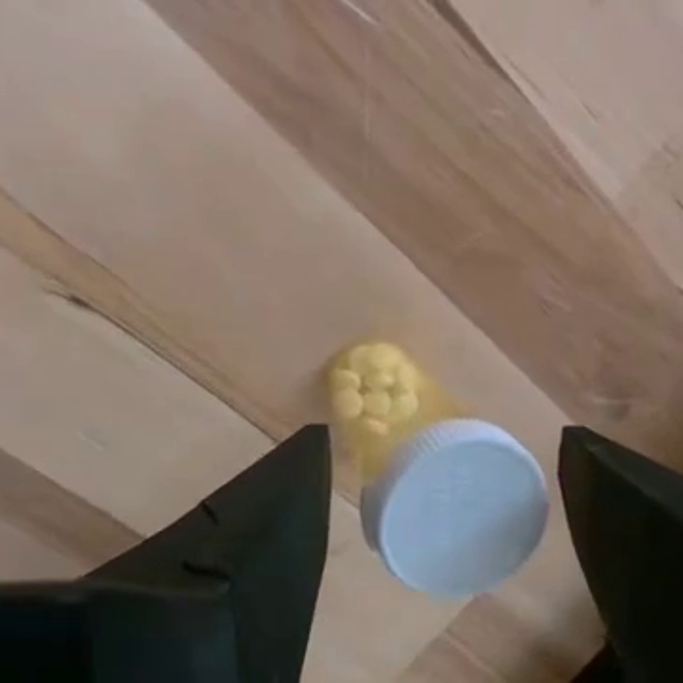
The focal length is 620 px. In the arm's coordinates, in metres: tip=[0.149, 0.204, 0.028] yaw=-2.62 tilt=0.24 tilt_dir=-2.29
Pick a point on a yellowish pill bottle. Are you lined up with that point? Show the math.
Yellowish pill bottle: at (454, 496)
Spot straight below the gripper: (452, 448)
Offset right in the image: about -0.007 m
Offset up in the image: about 0.003 m
Image right, in the arm's axes = (cos(yaw), sin(yaw)) = (cos(-2.62), sin(-2.62)) = (-0.867, -0.498)
Image up, in the arm's axes = (-sin(yaw), cos(yaw)) = (0.498, -0.867)
Move = offset right * image right + offset up * image up = -0.007 * (-0.867, -0.498) + 0.003 * (0.498, -0.867) = (0.008, 0.001) m
Goal = tip + move = (0.149, 0.204) + (0.008, 0.001) = (0.157, 0.205) m
Length of the move = sqrt(0.008^2 + 0.001^2) = 0.008 m
Lined up (within 0.02 m)? 0.008 < 0.02, so yes
